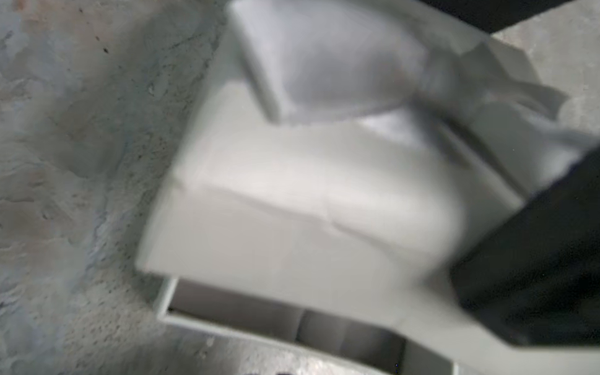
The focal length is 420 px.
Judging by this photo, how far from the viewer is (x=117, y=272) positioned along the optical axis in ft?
0.368

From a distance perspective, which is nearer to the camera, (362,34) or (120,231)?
(362,34)

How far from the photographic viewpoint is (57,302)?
106 mm

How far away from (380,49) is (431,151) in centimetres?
1.5

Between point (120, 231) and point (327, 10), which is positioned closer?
point (327, 10)

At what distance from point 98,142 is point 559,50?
0.633 ft

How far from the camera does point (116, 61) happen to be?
12.1cm

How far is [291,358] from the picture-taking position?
126 millimetres

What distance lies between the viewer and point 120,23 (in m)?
0.123

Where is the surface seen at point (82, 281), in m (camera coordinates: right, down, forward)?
(-0.058, 0.023, 0.109)

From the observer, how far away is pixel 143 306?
0.113m

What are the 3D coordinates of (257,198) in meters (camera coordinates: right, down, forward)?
(-0.005, 0.001, 0.050)

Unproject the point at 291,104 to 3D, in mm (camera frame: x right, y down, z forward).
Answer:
(-1, -10, 51)

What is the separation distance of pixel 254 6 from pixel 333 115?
0.057 ft

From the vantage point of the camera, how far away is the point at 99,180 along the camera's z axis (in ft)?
0.375

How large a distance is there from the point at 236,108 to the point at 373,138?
0.018 m

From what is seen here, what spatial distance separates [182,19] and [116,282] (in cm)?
7.9

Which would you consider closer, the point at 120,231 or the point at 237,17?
the point at 237,17

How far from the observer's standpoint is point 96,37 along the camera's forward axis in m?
0.120

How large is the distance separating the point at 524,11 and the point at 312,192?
90 millimetres

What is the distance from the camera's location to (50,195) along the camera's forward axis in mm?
109
